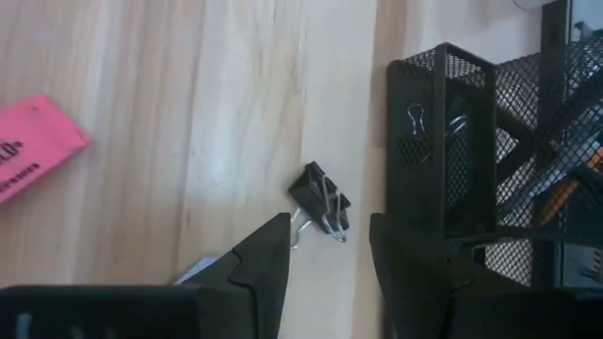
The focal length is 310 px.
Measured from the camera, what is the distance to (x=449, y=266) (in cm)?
6.8

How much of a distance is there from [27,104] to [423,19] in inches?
8.64

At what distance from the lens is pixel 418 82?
0.549ft

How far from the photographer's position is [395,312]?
0.09 m

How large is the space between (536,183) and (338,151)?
0.380 feet

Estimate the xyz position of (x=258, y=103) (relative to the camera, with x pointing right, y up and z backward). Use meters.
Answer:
(-0.020, 0.031, -0.143)

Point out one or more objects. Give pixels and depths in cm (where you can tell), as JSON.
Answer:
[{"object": "black mesh organizer", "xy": [443, 150]}, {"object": "small black binder clip", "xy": [320, 200], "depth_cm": 14.5}]

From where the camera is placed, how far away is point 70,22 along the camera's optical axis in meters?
0.10

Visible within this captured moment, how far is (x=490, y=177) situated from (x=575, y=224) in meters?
0.05

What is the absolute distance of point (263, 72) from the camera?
0.14 metres

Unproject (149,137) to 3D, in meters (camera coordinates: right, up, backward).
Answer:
(-0.059, 0.013, -0.118)

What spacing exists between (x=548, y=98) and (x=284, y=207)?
15.1 centimetres

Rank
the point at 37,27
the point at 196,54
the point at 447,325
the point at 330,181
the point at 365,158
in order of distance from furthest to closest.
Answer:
the point at 365,158 → the point at 330,181 → the point at 196,54 → the point at 37,27 → the point at 447,325

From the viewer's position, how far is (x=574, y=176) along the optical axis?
0.16m

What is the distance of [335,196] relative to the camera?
0.15 meters

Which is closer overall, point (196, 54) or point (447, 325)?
point (447, 325)

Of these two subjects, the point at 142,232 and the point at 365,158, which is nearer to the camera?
the point at 142,232

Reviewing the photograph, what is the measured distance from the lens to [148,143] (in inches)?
4.65
